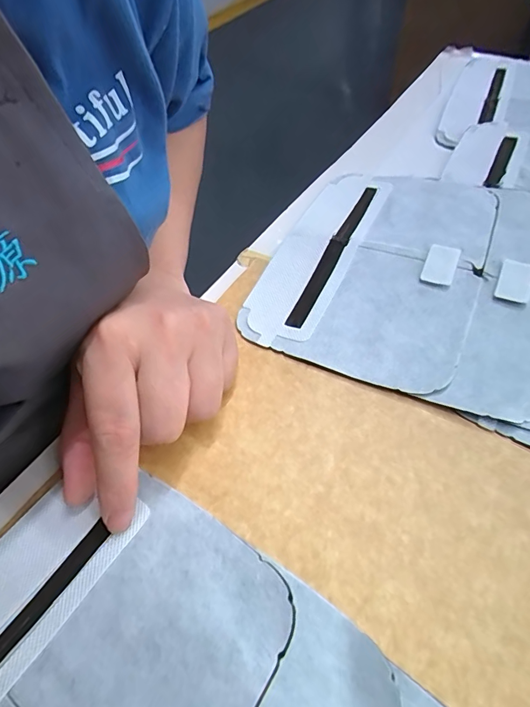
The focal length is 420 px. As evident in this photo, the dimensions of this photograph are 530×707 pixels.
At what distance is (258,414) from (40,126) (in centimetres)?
15.2

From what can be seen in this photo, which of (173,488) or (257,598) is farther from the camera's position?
(173,488)

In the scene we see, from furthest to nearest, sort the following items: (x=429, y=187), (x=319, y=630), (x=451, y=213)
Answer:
(x=429, y=187), (x=451, y=213), (x=319, y=630)

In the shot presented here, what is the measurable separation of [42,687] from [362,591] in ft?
0.42

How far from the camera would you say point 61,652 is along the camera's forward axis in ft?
0.54

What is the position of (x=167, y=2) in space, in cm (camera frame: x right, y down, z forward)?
(-4.7, -16.7, 20.0)

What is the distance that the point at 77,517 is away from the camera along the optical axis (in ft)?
0.65

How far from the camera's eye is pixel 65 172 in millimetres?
150

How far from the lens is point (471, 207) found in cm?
30.7

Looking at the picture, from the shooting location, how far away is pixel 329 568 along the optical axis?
0.586 feet

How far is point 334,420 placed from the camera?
8.55 inches

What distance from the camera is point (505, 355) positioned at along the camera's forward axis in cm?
23.1

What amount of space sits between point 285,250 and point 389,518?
0.19 metres

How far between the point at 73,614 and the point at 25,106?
188mm

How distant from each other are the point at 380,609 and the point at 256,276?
0.668ft

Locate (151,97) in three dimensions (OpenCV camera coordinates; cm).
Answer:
(-5.4, -12.2, 20.1)

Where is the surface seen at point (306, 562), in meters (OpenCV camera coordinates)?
(0.018, 0.090, 0.181)

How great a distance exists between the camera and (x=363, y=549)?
182 mm

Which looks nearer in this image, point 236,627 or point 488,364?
point 236,627

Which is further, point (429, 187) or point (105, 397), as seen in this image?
point (429, 187)

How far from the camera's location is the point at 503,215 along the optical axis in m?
0.30

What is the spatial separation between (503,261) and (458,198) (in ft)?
0.24

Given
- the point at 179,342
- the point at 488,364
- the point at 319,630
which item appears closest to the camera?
the point at 319,630
